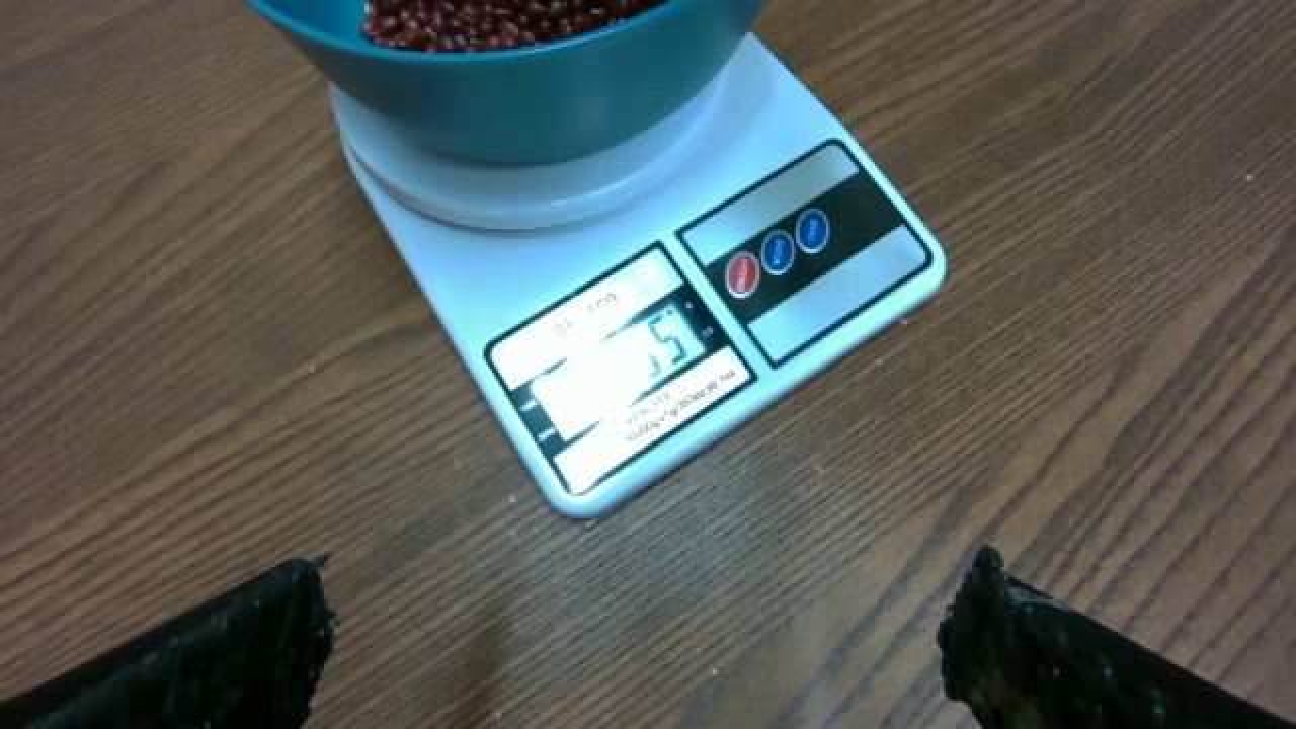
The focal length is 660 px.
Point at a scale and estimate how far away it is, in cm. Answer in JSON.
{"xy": [659, 274], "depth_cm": 21.3}
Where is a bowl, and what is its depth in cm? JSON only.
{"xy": [537, 104], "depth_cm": 15.4}
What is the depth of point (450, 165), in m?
0.209
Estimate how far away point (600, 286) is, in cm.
21.2
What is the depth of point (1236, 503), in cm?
19.8
